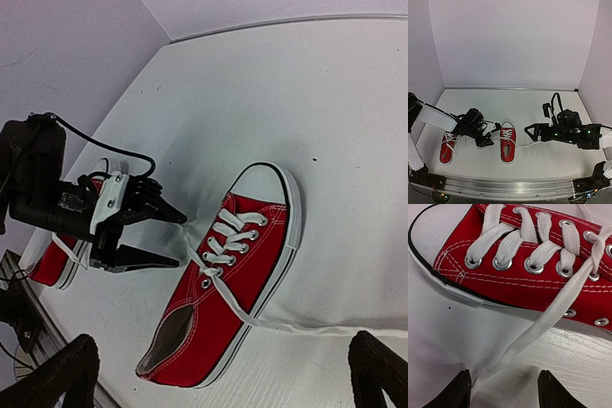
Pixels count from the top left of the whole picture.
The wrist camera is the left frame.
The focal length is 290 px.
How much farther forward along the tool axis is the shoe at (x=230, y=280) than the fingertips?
Around 132 mm to go.
